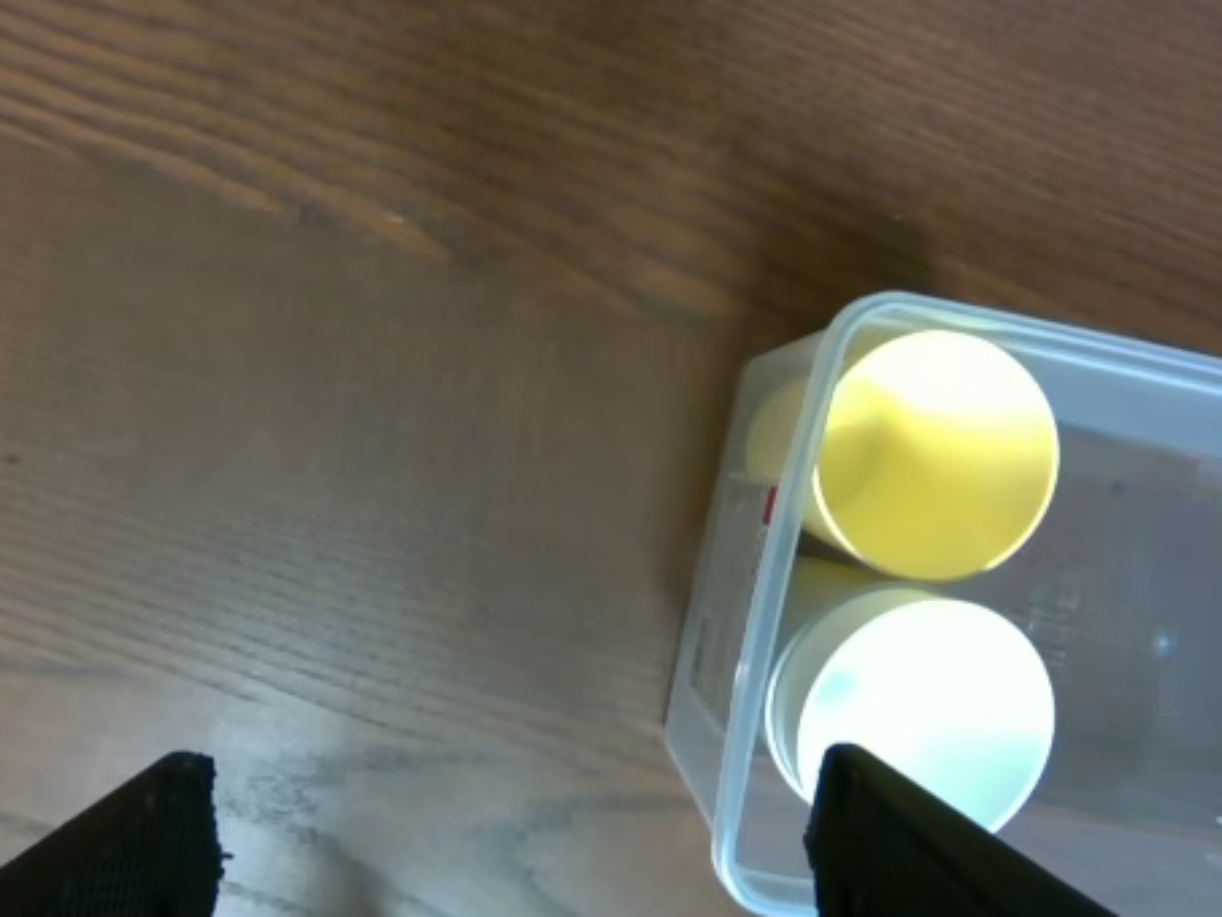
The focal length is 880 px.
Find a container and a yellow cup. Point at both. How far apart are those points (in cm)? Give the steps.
Container: pixel (1177, 585), depth ≈ 36.7 cm
Yellow cup: pixel (936, 469), depth ≈ 31.3 cm
Offset across the image ≈ 13.9 cm
Depth offset = 36.7 - 31.3 = 5.4 cm
Total distance = sqrt(offset across the image^2 + depth offset^2) = sqrt(13.9^2 + 5.4^2) = 14.9 cm
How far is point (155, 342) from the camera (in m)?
0.322
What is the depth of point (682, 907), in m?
0.357
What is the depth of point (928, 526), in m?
0.292
